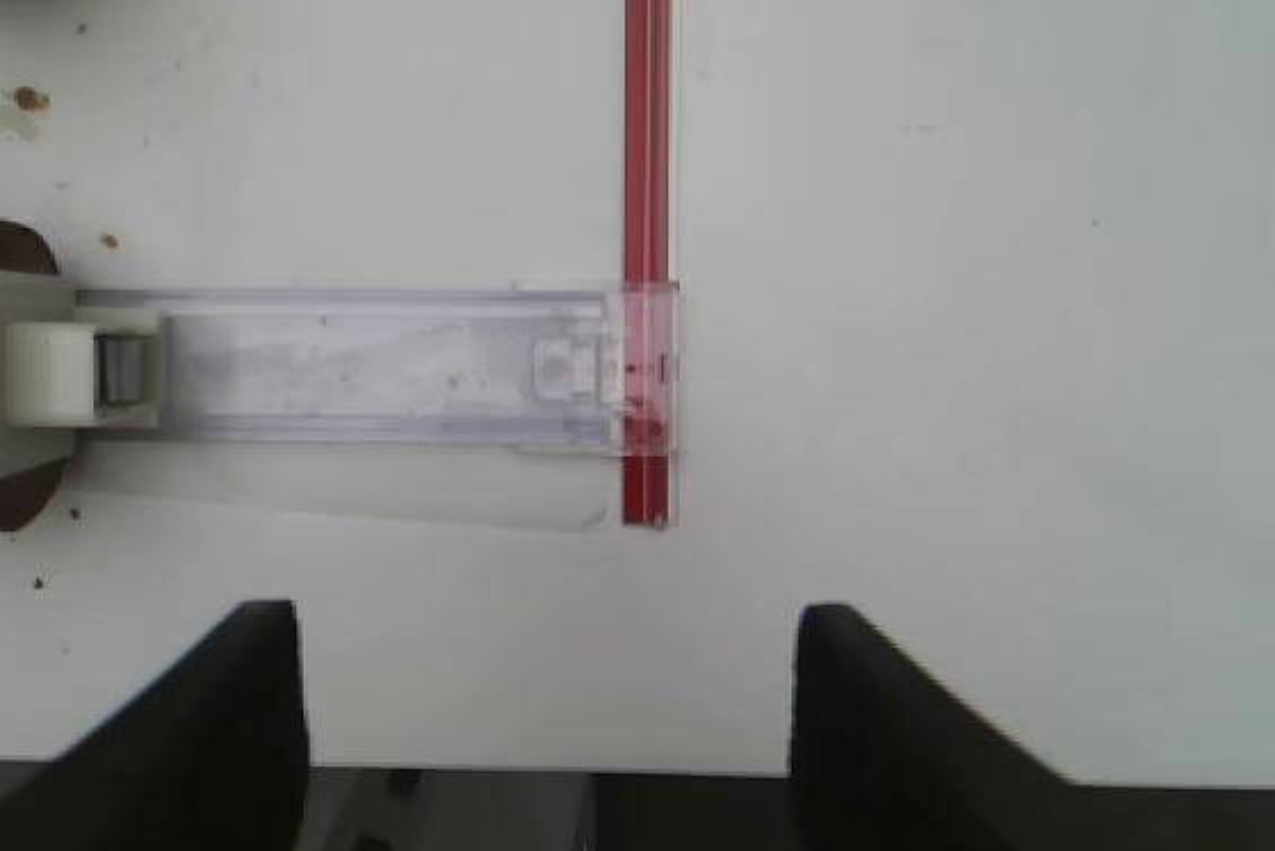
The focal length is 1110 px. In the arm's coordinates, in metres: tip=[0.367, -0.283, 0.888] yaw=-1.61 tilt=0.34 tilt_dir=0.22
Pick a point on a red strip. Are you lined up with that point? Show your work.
Red strip: pixel (648, 256)
Going straight down, the gripper lands at: (596, 501)
Error right in the picture ≈ 0.011 m
Error up in the picture ≈ 0.054 m
Picture right, in the arm's axes = (cos(yaw), sin(yaw)) = (cos(-1.61), sin(-1.61)) = (-0.039, -0.999)
Picture up, in the arm's axes = (-sin(yaw), cos(yaw)) = (0.999, -0.039)
Move = error right × picture right + error up × picture up = 0.011 × (-0.039, -0.999) + 0.054 × (0.999, -0.039) = (0.054, -0.013) m
Goal = tip + move = (0.367, -0.283) + (0.054, -0.013) = (0.421, -0.296) m
Length of the move = √(0.054² + (-0.013)²) = 0.056 m
Lined up (within 0.02 m)? 0.056 ≥ 0.02, so no
